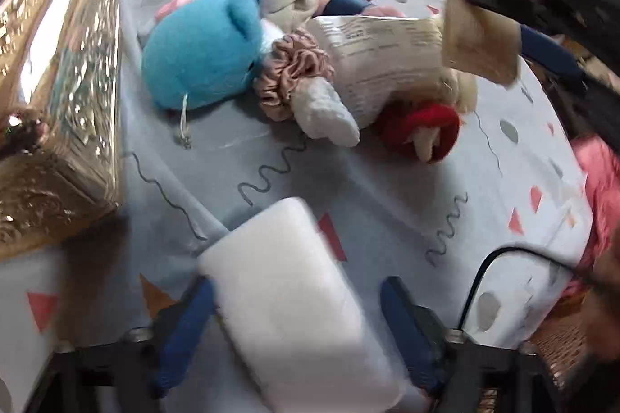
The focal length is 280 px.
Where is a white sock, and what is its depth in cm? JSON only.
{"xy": [328, 111], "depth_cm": 13.3}
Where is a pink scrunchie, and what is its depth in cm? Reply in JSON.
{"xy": [289, 74], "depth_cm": 13.2}
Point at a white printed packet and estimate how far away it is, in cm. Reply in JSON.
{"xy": [384, 52], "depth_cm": 14.4}
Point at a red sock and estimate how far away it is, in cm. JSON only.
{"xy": [420, 124], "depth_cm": 14.7}
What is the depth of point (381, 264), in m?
0.156
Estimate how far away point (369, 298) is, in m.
0.148
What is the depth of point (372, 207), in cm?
16.5
